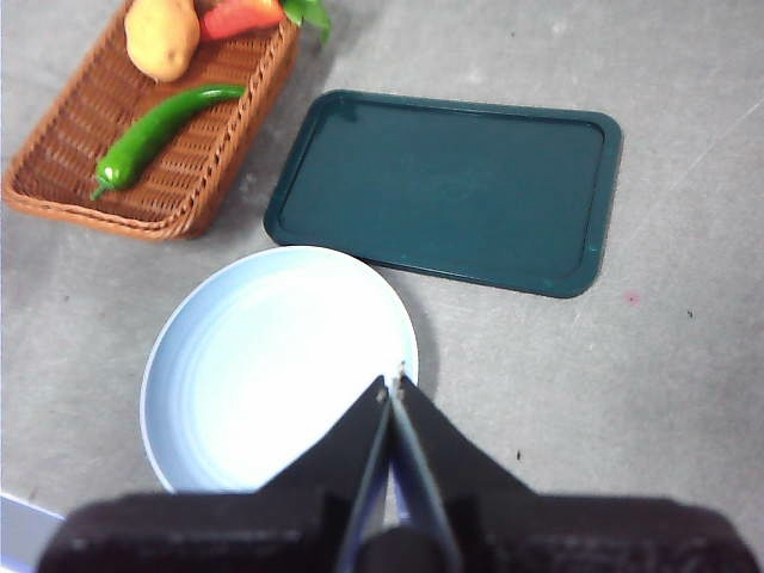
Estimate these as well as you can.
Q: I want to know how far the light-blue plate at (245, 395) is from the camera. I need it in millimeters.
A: 394 mm
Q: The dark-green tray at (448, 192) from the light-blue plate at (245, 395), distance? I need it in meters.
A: 0.220 m
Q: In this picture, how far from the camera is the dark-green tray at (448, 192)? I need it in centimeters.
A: 43.0 cm
